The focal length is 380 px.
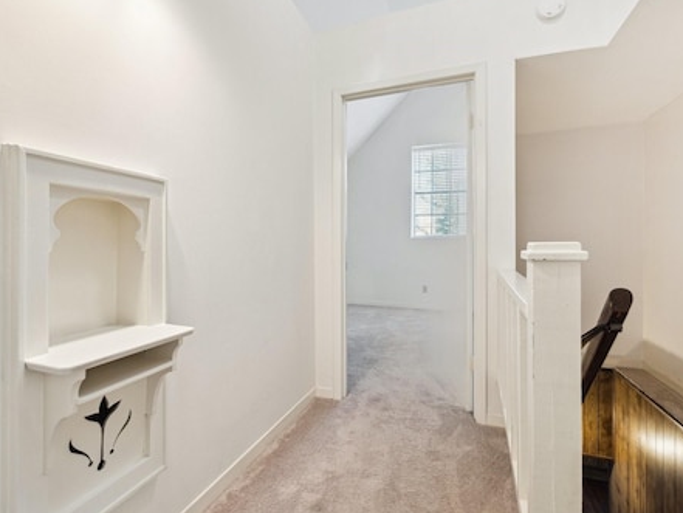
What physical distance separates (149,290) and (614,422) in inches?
127

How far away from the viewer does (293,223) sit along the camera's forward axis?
2203mm

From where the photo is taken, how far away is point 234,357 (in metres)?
1.63

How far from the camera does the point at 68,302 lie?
94 centimetres

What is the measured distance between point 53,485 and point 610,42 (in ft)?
9.35

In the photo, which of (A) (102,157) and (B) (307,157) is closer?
(A) (102,157)

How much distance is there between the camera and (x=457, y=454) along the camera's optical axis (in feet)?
6.42

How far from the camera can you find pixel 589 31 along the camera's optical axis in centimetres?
202

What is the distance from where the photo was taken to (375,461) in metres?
1.87

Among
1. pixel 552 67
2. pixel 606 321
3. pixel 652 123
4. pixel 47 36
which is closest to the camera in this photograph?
pixel 47 36

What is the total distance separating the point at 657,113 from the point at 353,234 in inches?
159

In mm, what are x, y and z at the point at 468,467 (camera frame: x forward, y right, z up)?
(1851, 571, -965)

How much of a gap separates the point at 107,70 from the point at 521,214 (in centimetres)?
350

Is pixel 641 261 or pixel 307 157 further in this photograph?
pixel 641 261

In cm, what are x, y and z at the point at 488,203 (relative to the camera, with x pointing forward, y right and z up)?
(221, 82, 31)

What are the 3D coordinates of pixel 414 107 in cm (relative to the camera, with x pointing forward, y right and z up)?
(591, 110, 235)

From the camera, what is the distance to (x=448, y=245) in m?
5.96

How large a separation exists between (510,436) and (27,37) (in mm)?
2089

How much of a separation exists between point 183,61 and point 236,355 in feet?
3.96

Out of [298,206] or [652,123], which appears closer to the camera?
[298,206]

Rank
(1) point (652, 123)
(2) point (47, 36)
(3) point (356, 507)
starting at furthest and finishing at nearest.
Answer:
(1) point (652, 123) → (3) point (356, 507) → (2) point (47, 36)

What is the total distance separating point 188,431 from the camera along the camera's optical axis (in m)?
1.36

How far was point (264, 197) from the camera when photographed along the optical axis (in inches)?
73.1
